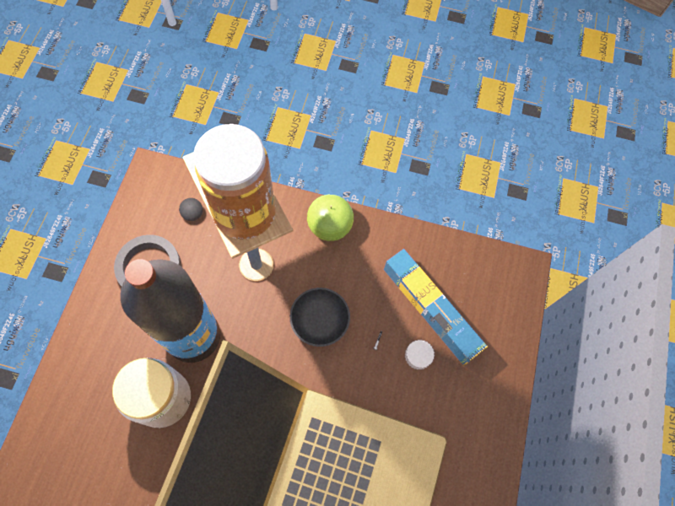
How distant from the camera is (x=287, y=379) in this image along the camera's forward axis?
0.86 m

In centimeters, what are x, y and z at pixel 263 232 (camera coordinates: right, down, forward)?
(-9.0, -2.5, 71.3)

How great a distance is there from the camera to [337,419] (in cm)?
88.9

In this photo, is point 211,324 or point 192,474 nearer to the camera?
point 192,474

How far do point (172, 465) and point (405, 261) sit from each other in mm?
467

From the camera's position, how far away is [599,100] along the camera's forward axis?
82.76 inches

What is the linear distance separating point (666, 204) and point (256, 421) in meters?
1.72

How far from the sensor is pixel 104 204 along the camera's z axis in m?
1.88

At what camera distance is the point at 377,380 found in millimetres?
924

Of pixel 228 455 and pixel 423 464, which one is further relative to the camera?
pixel 423 464

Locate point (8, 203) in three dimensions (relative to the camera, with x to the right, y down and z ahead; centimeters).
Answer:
(-105.1, -15.8, 187.3)

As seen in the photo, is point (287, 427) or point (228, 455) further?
point (287, 427)

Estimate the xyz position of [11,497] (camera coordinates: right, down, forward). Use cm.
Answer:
(-47.1, 35.2, 84.5)

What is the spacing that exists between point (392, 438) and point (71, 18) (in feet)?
6.57

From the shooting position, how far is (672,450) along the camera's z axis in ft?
5.50

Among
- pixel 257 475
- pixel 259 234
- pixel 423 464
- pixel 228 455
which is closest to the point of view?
pixel 259 234

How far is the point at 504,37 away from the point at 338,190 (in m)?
0.90

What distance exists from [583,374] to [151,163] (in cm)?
83.8

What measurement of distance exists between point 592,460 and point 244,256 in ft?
2.06

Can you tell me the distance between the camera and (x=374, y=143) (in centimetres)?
200.3

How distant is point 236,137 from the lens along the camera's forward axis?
597 mm

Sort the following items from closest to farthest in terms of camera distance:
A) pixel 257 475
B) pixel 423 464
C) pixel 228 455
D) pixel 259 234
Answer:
pixel 259 234, pixel 228 455, pixel 257 475, pixel 423 464

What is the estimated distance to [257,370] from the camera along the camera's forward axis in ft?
2.62
